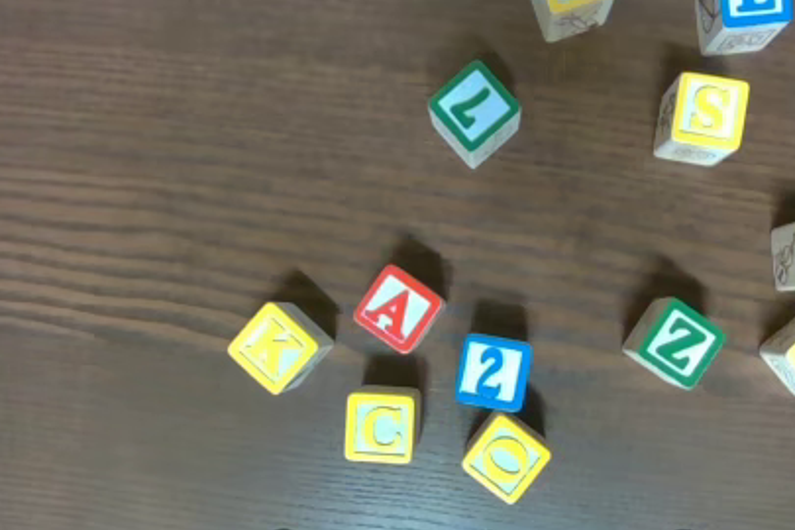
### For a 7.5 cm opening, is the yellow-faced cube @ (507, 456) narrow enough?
Yes.

